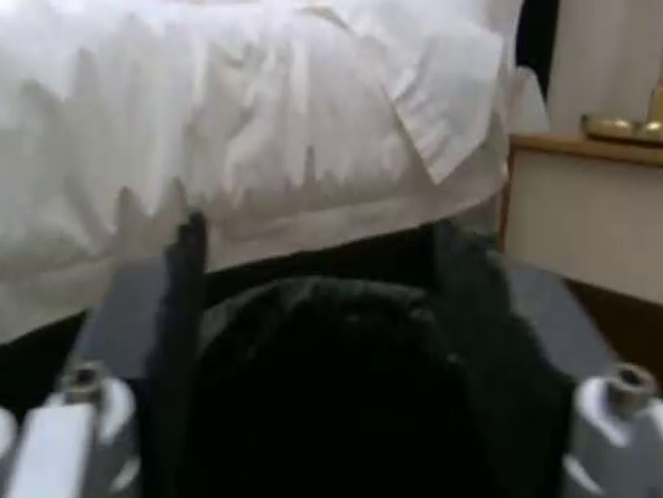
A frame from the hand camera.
Is pixel column 125, row 66 further back in the scene than pixel column 614, row 17? Return a boolean.
False

Camera distance of pixel column 10, row 132?
46.3cm.

Is it pixel column 116, row 76 or pixel column 590, row 20 that's closer to the camera?
Pixel column 116, row 76.

Relative to pixel column 402, row 79, how far back does pixel column 543, row 3 sit?
47.2cm.

What is the direct line distance between pixel column 614, row 17 and pixel column 590, row 20?
4.8cm.

How far does pixel column 116, row 76 sit from pixel column 10, row 132?
11.0cm.

